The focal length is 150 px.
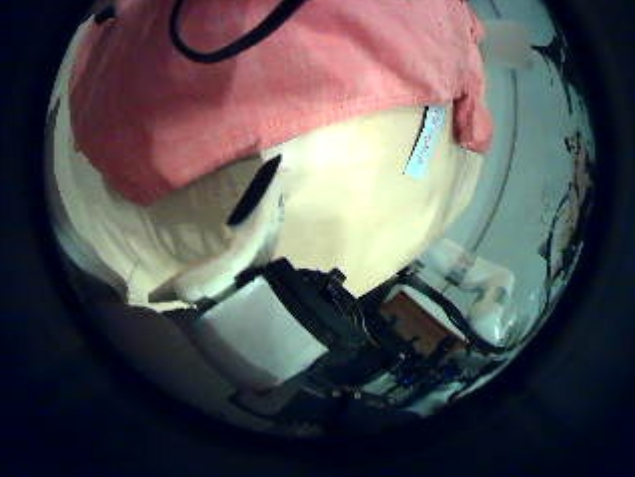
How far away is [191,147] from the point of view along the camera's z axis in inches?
1.57

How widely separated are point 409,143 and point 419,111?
31 mm

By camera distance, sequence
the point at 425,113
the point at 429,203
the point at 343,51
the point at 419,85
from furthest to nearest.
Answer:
the point at 429,203 > the point at 425,113 > the point at 419,85 > the point at 343,51

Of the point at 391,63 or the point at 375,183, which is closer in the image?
the point at 391,63

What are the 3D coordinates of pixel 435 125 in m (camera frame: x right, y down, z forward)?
(0.126, -0.098, 0.098)

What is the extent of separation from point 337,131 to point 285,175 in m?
0.04

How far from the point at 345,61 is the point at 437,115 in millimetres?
134

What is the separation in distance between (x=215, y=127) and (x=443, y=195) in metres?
0.30

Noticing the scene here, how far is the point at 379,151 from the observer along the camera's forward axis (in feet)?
0.28

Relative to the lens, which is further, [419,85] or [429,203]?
[429,203]

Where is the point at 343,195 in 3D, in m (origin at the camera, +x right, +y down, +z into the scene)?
(0.017, -0.027, 0.098)

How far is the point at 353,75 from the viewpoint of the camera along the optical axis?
3.9 centimetres

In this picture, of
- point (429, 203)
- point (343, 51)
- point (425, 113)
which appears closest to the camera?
point (343, 51)

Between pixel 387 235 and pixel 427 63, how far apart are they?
16.5 centimetres

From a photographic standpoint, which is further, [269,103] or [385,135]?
[385,135]

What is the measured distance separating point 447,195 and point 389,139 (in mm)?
230

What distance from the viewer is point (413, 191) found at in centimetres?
14.1

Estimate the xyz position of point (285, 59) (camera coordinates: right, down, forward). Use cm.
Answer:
(-1.3, -6.2, 2.7)

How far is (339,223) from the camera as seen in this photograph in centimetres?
11.4

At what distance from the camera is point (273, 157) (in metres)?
0.06

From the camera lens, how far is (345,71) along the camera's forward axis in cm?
3.7

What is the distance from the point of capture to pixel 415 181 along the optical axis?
13.2 centimetres

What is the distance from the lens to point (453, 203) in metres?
0.28
